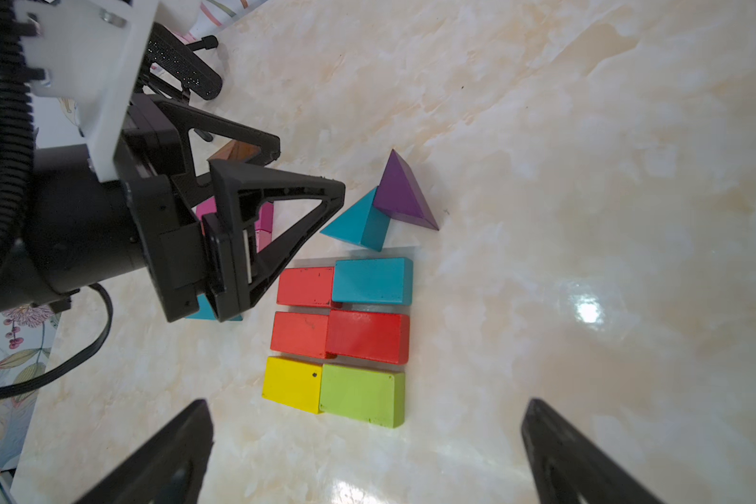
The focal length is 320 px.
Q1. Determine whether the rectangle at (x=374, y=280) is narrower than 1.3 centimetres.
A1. No.

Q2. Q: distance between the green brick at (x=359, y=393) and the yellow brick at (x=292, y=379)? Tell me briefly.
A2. Close to 6.2 centimetres.

